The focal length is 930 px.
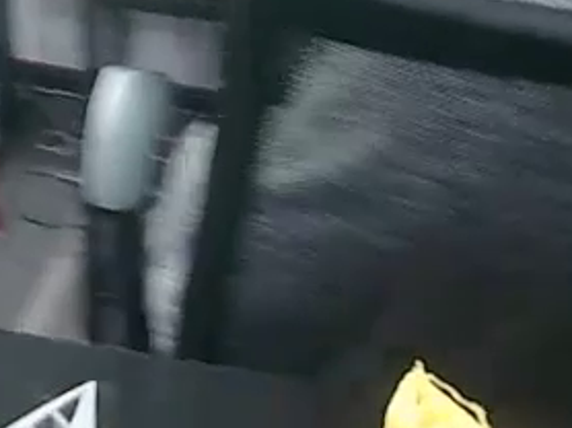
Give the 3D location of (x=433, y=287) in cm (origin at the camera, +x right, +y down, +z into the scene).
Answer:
(9.5, 4.8, 62.7)

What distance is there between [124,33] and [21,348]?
2.964 ft

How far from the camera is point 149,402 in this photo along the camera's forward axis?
0.49 metres

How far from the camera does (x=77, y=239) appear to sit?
5.503 feet

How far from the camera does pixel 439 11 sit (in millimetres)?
447

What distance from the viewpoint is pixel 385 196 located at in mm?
576

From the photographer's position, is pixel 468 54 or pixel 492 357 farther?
pixel 492 357

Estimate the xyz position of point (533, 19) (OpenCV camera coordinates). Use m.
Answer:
(0.112, -0.089, 0.452)

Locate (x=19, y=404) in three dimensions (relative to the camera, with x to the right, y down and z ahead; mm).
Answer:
(-139, 100, 476)

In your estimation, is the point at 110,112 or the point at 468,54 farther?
the point at 110,112

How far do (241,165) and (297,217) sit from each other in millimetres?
55

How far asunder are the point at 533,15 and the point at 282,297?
0.26m

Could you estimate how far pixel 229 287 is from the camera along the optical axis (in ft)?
2.08

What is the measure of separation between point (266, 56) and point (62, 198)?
1.35 m

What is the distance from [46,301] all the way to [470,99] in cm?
113.5

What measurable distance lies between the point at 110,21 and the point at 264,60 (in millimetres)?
891

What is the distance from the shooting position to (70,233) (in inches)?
66.38

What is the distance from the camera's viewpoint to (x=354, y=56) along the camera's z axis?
0.51 metres

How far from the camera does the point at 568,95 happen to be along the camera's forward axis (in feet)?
1.69

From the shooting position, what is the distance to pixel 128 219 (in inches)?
32.33

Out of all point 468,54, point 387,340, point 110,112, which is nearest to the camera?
point 468,54

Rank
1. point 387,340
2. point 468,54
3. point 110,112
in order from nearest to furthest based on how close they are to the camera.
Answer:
point 468,54
point 387,340
point 110,112

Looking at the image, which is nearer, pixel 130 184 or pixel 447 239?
pixel 447 239
